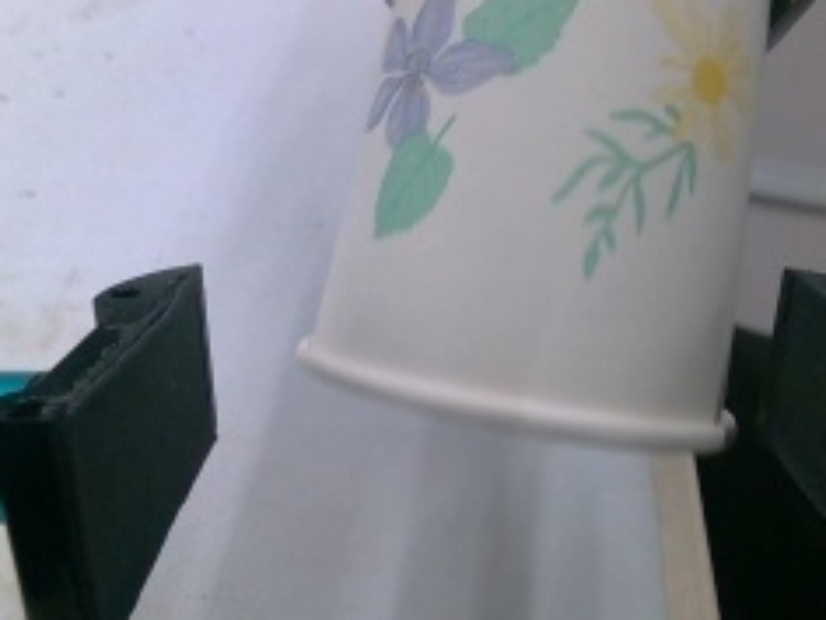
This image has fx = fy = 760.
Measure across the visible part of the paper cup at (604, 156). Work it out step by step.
Physical size ≈ 5.1 cm
Endpoints: (364, 133), (748, 170)
Size in pixels = √((748 - 364)² + (170 - 133)²) = 386 px
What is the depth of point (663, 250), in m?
0.092
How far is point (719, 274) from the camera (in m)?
0.095
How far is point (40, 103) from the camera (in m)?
0.273
